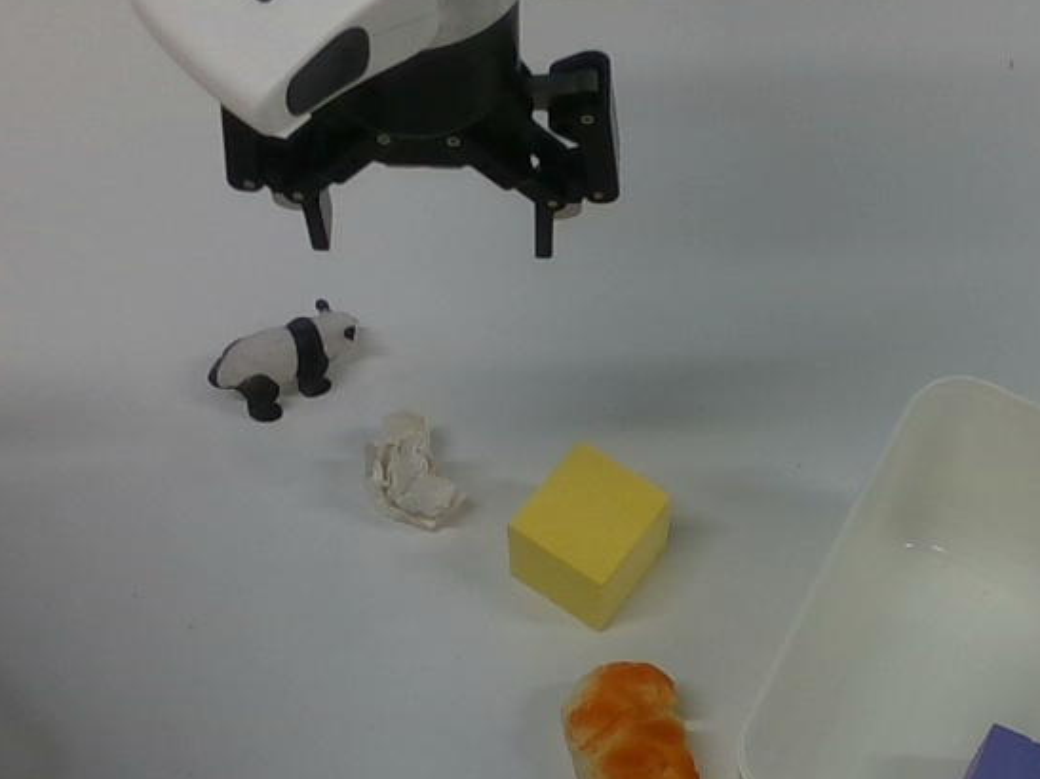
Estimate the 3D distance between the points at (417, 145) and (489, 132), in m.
0.029
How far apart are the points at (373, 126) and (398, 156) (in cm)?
5.9
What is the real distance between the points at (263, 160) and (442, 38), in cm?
14.0
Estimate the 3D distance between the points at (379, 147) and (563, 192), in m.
0.079
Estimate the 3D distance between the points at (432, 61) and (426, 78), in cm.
0.9
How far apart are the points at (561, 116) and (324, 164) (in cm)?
9.2
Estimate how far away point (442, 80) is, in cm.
56.4
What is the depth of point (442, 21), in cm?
52.8
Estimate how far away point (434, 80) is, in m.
0.563
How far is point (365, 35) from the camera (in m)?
0.513
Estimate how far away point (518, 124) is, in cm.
62.5
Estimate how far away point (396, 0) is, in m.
0.507
